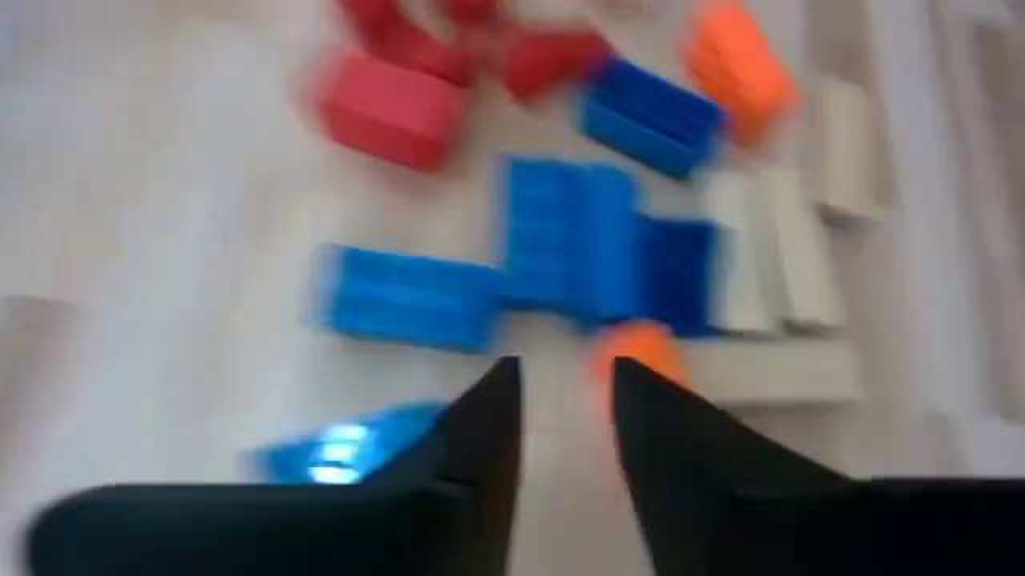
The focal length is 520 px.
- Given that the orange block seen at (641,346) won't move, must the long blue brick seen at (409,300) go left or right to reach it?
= right
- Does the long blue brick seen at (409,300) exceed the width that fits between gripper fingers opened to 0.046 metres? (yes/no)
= No.
